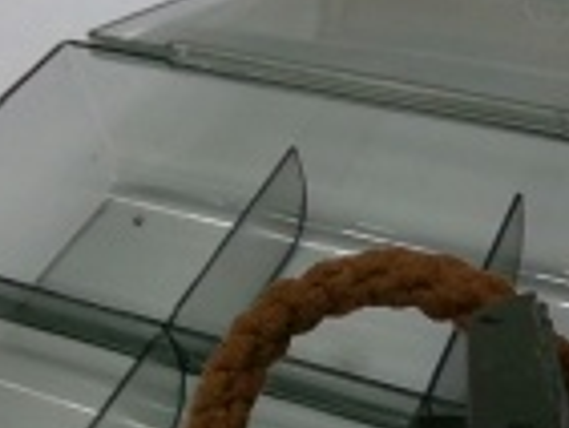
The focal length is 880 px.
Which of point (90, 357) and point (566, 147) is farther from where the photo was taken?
point (90, 357)

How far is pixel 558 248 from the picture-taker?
0.670 ft

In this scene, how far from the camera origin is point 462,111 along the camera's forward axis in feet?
0.648

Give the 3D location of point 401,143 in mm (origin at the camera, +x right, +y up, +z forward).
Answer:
(28, 17, 210)

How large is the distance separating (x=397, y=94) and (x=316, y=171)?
0.032 meters

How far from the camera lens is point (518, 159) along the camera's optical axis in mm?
196

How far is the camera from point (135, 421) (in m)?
0.186

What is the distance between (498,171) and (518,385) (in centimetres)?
12.8

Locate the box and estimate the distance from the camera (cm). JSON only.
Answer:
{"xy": [34, 191], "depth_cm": 24.0}

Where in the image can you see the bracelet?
(240, 361)

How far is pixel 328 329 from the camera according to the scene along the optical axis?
211 mm

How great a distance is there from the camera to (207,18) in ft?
0.947

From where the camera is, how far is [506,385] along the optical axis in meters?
0.079

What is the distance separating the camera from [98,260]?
0.806ft

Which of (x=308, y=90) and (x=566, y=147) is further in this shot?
(x=308, y=90)

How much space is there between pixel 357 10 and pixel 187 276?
0.392 feet

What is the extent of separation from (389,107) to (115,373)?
0.291 feet

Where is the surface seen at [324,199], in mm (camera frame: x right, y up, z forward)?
(11, 3, 232)
